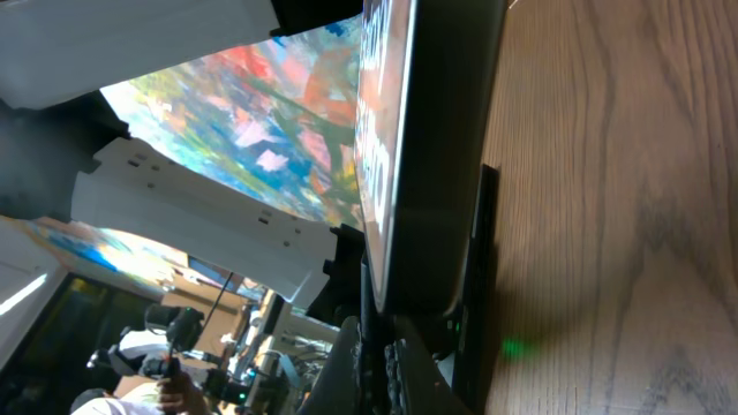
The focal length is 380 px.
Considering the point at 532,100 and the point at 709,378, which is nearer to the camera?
the point at 709,378

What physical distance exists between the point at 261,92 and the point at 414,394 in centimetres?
105.6

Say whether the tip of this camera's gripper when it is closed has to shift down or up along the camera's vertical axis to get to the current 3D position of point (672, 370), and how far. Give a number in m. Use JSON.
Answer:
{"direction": "down", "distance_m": 0.056}

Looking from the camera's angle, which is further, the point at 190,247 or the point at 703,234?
the point at 190,247

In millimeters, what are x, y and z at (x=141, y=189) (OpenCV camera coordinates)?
(-161, -11, 266)

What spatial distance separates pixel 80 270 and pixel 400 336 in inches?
194.51

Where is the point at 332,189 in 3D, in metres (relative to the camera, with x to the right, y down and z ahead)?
(-0.116, -0.057, 1.325)

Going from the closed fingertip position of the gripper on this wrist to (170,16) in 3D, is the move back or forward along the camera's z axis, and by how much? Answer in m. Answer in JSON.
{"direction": "forward", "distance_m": 0.096}

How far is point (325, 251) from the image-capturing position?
31.9cm

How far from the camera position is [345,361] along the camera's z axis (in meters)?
0.073

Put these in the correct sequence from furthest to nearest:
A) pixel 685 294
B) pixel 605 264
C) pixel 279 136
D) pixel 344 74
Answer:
pixel 279 136 → pixel 344 74 → pixel 605 264 → pixel 685 294

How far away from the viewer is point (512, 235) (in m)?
0.380

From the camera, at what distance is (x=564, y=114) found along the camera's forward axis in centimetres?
38.3

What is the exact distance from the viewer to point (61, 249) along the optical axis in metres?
3.687

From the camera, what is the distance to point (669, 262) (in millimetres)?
229

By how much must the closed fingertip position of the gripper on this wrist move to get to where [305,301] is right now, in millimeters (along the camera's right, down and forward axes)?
(-49, 44, 212)

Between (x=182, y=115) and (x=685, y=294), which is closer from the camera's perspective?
(x=685, y=294)

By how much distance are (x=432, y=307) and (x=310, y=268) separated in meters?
0.253

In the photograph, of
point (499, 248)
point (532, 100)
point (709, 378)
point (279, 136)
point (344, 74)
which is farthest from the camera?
point (279, 136)

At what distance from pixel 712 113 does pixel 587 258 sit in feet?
0.405

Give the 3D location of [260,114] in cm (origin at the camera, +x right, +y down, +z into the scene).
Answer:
(-30.9, -26.7, 109.5)

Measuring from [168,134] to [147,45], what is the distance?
1295 mm

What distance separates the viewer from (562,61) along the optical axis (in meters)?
0.427

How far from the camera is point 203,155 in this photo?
1392 mm

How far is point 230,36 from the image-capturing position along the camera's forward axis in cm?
19.7

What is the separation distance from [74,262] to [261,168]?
12.123 ft

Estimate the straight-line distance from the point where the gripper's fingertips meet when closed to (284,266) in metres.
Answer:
0.217
